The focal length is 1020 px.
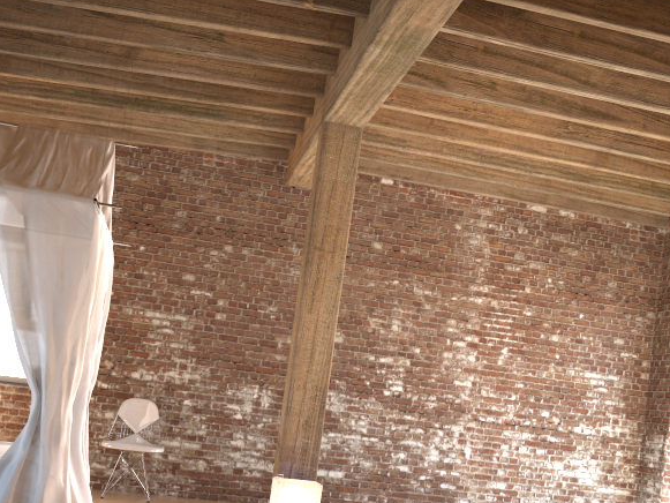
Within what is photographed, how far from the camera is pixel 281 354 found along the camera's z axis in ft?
32.9

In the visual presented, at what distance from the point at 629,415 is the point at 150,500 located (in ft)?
16.4

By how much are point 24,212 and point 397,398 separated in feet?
15.8

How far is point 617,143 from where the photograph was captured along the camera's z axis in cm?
829

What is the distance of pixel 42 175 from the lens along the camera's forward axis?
6.61 m

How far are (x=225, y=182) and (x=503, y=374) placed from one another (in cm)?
340

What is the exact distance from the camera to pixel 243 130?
378 inches

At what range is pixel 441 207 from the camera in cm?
1049

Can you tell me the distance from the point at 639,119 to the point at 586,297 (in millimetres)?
3296

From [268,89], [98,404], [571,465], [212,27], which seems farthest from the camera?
[571,465]

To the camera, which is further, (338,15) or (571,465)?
(571,465)

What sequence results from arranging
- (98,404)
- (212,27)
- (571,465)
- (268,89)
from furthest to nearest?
(571,465) → (98,404) → (268,89) → (212,27)

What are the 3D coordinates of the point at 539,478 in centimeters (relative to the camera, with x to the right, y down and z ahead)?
(212, 235, 1028)

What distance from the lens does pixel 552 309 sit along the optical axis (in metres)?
10.5

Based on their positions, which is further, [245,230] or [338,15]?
[245,230]

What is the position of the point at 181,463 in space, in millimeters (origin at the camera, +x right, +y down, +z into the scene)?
(-1453, 2020, 9742)

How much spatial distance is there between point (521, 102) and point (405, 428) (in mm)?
3916

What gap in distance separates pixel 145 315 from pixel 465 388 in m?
3.24

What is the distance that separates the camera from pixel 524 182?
393 inches

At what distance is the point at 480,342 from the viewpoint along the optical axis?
1037 cm

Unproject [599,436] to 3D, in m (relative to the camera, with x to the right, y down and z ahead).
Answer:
(2.80, 1.95, 10.45)

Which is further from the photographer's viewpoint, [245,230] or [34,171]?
[245,230]

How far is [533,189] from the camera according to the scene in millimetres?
9988
